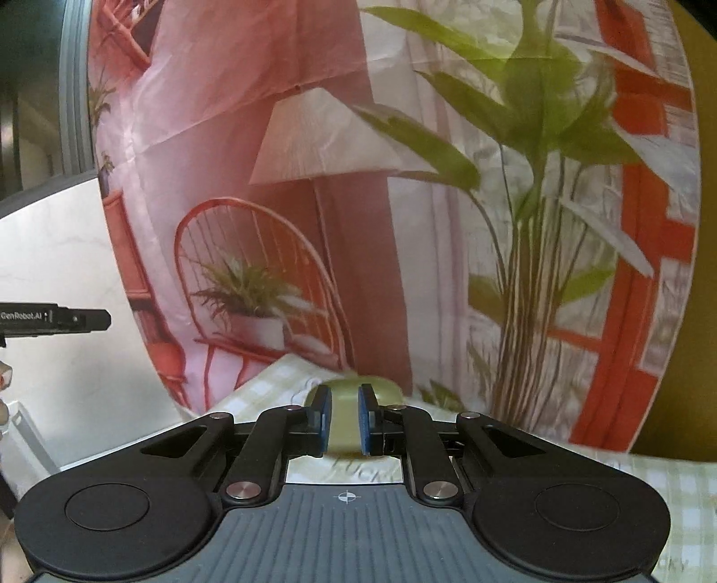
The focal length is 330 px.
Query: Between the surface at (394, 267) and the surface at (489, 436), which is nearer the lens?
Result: surface at (489, 436)
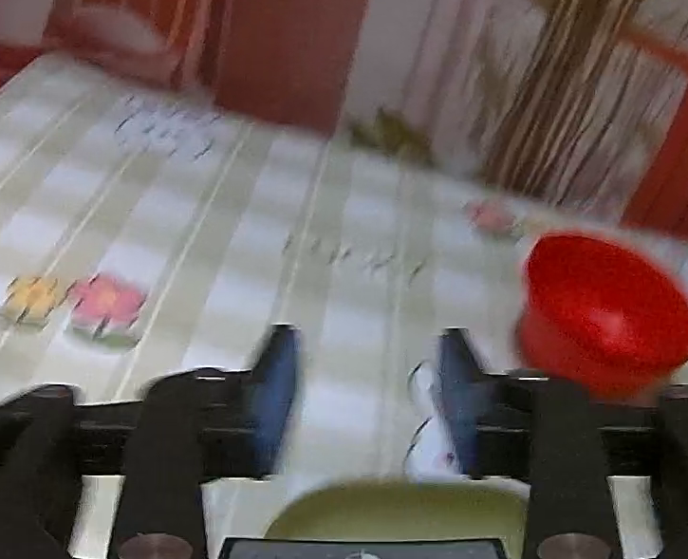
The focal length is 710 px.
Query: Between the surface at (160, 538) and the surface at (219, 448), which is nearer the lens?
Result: surface at (160, 538)
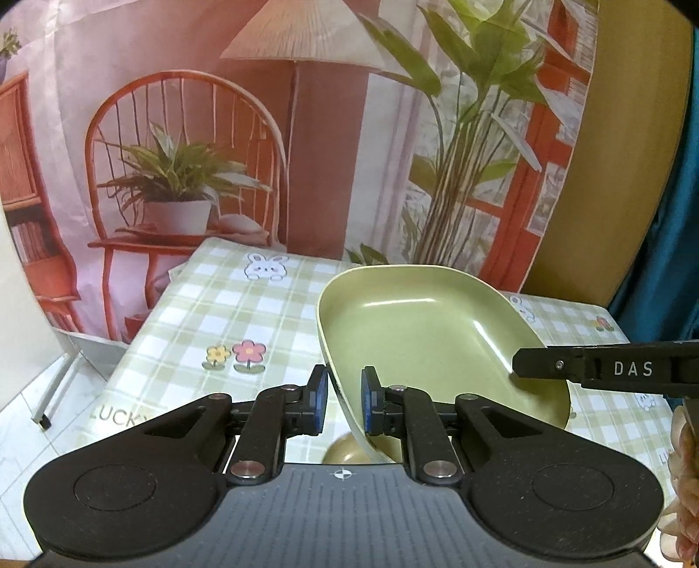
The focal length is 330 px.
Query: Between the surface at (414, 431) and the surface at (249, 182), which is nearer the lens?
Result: surface at (414, 431)
